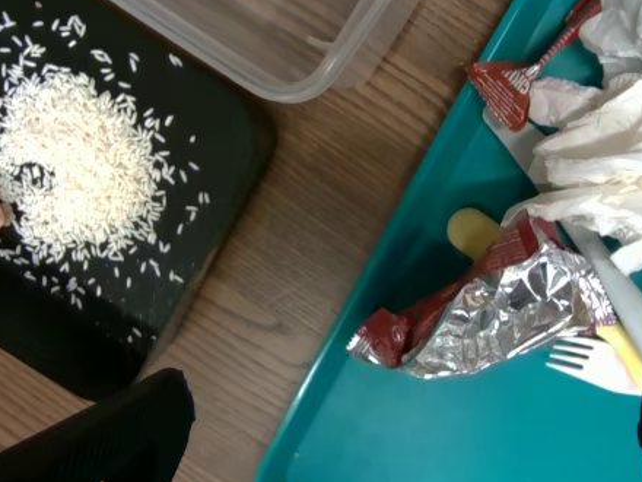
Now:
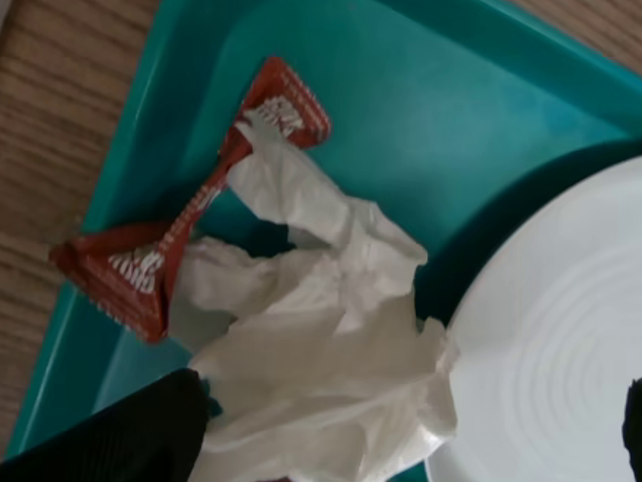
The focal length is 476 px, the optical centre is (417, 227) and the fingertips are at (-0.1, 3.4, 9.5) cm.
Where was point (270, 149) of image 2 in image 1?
out of view
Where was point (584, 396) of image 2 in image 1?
out of view
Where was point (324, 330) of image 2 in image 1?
out of view
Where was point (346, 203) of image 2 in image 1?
out of view
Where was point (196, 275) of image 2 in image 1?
[539, 98]
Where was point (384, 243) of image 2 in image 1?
out of view
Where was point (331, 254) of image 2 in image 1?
out of view
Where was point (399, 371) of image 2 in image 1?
out of view
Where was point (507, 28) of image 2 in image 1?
out of view
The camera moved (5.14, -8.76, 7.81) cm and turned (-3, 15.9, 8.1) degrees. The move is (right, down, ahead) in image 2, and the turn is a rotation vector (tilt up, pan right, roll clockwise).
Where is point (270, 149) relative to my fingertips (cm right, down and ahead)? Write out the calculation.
In image 1: out of view, so can't triangulate
Depth by eye ≈ 11.4 cm
Right of the camera = (x - centre x) × depth / focal length = (270 - 417) × 11.4 / 476 = -3.5 cm
Down from the camera = (y - centre y) × depth / focal length = (149 - 227) × 11.4 / 476 = -1.9 cm
From the fingertips = (right, down, depth) - fingertips = (-3.5, -1.9, 11.4) - (-0.1, 3.4, 9.5) = (-3.4, -5.3, 1.9) cm
If I closed now, would that point be between the fingertips? no
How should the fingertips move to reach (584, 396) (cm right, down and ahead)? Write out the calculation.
In image 1: out of view, so can't triangulate
Depth by eye ≈ 19.4 cm
Right of the camera = (x - centre x) × depth / focal length = (584 - 417) × 19.4 / 476 = 6.8 cm
Down from the camera = (y - centre y) × depth / focal length = (396 - 227) × 19.4 / 476 = 6.9 cm
From the fingertips = (right, down, depth) - fingertips = (6.8, 6.9, 19.4) - (-0.1, 3.4, 9.5) = (6.9, 3.5, 9.9) cm
If I closed now, would that point be between the fingertips? no
